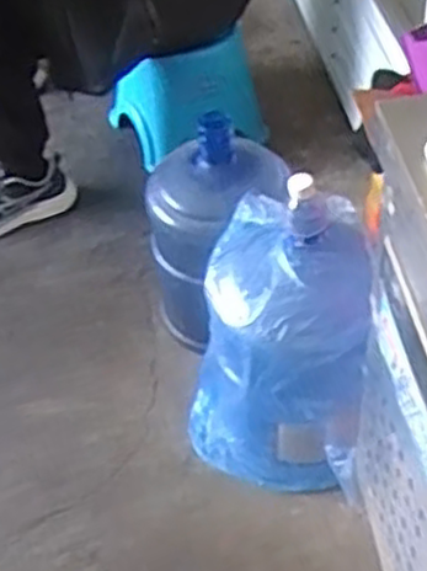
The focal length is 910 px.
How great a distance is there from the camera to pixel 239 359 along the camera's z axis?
1.308 meters

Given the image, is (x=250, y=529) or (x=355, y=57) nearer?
(x=250, y=529)

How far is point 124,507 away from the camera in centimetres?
149.0

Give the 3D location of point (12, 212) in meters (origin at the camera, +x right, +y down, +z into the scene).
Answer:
(-0.418, -0.153, 1.893)

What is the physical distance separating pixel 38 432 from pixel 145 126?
2.879 ft

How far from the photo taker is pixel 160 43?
6.096ft

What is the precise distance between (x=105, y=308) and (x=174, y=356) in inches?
7.21

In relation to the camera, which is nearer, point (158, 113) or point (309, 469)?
point (309, 469)

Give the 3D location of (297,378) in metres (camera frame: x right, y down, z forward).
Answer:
(0.114, 0.126, 1.249)

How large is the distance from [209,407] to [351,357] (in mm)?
363

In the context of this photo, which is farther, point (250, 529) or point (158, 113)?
point (158, 113)

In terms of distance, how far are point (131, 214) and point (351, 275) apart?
85.3 cm

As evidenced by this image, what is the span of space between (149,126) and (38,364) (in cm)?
75.8

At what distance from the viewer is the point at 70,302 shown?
1760 mm

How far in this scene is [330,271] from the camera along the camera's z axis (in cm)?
122.8

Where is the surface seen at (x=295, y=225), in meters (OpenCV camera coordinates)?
(0.113, -0.082, 1.246)

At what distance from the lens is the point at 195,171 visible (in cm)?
148.1

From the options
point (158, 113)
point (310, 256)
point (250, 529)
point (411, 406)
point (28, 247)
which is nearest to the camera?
point (411, 406)

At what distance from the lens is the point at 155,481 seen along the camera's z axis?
150.6cm

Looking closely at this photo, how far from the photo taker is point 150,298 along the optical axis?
174.8cm

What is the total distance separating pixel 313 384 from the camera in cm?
125.1

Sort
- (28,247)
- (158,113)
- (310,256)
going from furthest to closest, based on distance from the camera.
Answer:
(158,113) > (28,247) > (310,256)

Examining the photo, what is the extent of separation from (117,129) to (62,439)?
2.982 feet
